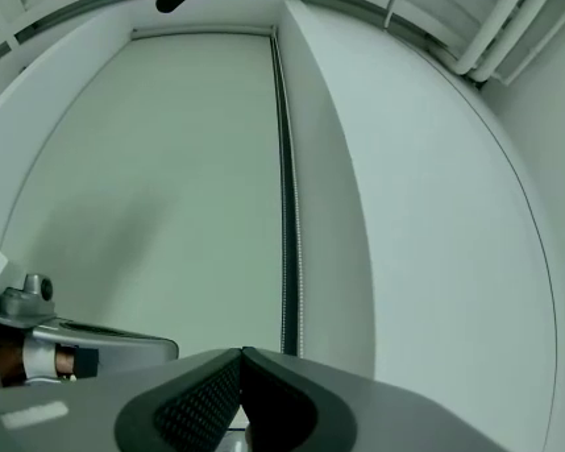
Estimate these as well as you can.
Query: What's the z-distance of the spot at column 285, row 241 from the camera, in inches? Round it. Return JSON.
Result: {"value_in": 16}
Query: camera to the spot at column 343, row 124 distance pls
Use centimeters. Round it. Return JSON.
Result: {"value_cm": 25}
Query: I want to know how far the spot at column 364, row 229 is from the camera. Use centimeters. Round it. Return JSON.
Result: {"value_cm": 20}
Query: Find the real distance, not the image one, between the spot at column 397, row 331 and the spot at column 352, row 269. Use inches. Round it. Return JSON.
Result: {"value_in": 3}
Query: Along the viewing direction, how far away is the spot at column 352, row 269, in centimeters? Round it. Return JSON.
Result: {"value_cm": 21}
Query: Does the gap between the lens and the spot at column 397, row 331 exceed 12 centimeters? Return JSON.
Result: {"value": true}
